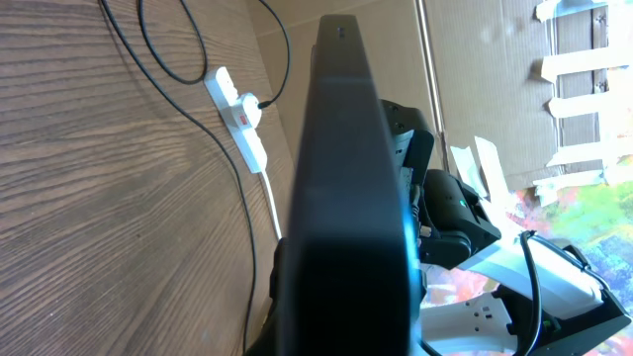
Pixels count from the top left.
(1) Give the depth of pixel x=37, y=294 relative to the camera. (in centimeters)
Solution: I'd say 21.5cm.
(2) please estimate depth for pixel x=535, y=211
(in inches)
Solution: 36.5in.
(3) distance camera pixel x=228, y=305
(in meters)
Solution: 0.445m or so.
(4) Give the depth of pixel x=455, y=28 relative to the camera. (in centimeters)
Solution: Estimated at 81.4cm.
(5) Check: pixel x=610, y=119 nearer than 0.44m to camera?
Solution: no
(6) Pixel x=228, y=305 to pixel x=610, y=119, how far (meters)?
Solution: That's roughly 1.026m.
